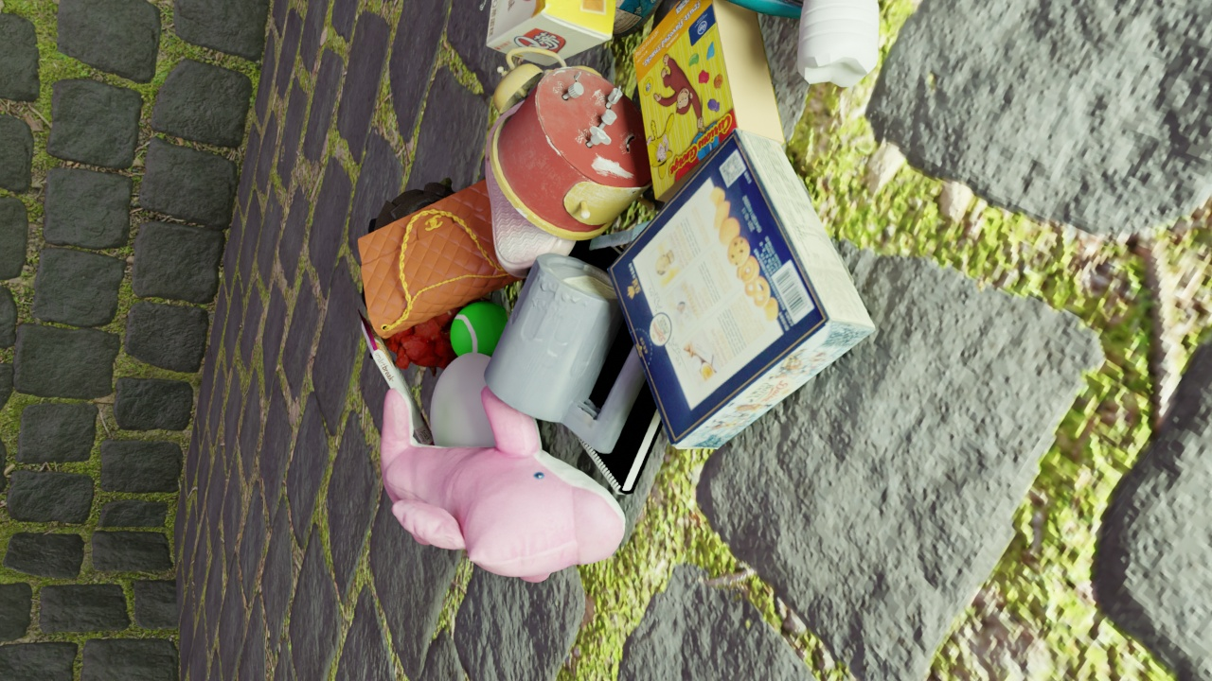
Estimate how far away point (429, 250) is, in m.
0.808
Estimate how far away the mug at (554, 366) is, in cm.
65.2
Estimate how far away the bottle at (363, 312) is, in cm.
113.6
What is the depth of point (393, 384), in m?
0.933
